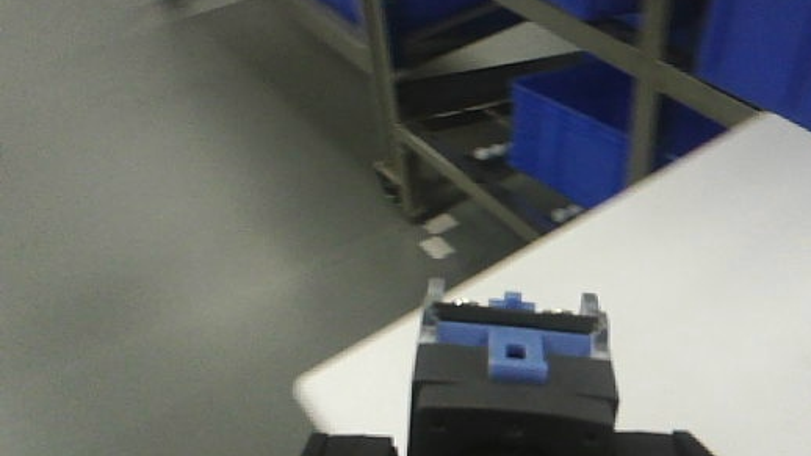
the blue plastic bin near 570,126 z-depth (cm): 134.9
